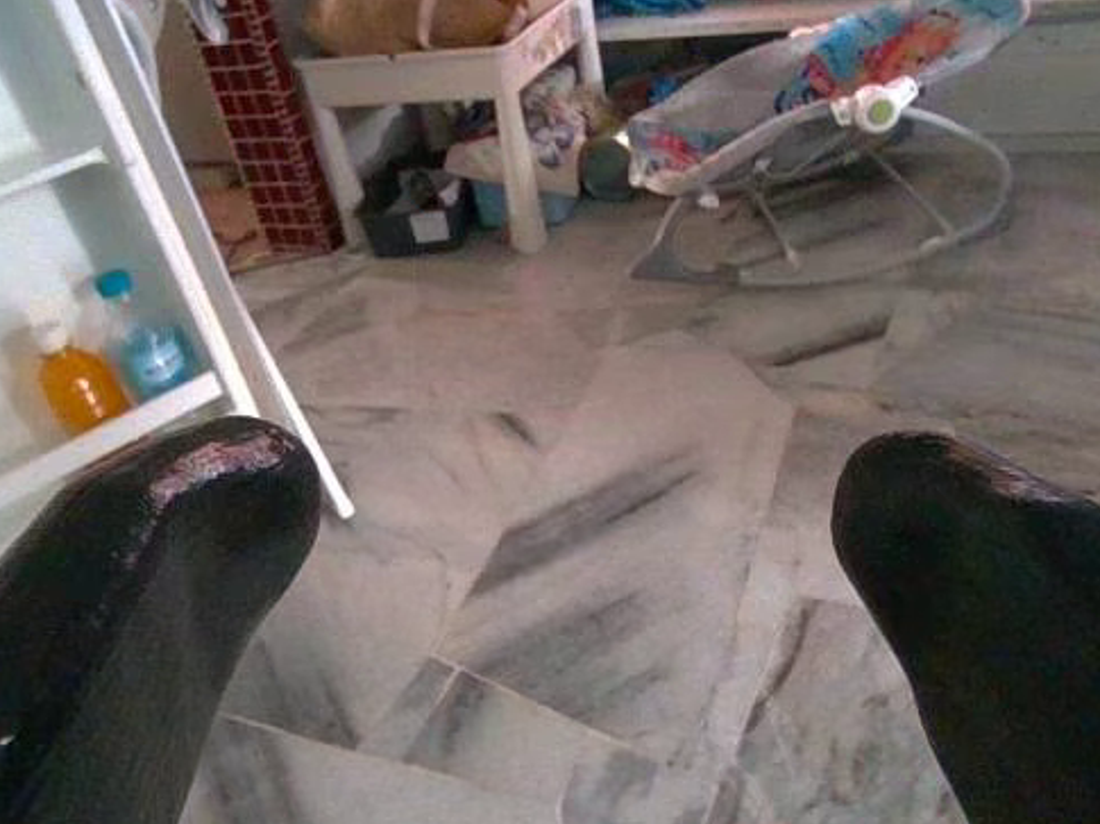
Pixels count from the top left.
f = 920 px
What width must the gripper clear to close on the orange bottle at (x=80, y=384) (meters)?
0.06
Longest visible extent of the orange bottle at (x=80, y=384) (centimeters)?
10
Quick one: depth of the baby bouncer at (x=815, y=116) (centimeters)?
143
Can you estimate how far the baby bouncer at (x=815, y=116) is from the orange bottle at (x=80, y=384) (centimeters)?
114
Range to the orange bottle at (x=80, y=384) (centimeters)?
82
